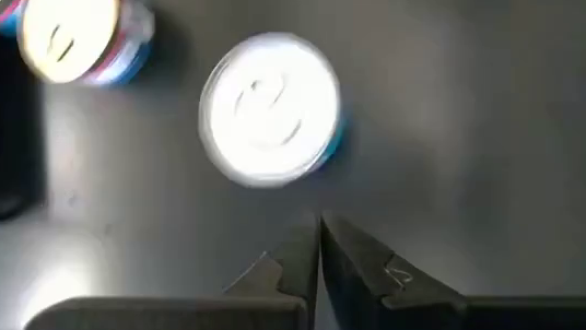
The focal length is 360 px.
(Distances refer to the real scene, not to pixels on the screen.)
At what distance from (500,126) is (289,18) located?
0.148 metres

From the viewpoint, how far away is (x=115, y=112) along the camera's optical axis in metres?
0.277

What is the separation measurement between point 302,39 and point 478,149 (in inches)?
5.09

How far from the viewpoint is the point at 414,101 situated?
21.8 centimetres

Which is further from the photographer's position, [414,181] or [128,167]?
[128,167]

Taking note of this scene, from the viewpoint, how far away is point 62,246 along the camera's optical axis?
29.5 cm

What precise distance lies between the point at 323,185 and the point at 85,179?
197 millimetres

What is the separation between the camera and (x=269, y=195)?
9.62 inches

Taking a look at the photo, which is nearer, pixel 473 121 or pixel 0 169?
pixel 473 121

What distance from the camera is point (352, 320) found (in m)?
0.072

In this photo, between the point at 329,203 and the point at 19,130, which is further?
the point at 19,130

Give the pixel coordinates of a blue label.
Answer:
[337, 140]

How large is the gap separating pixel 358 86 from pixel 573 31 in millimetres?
119

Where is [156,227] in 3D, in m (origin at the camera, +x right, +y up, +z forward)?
(-0.105, -0.048, 0.269)

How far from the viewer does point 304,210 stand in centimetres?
23.8

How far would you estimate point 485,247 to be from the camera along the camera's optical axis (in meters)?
0.209

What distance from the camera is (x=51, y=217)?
29.7 cm

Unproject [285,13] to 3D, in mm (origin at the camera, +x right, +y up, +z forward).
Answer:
(-5, 102, 238)
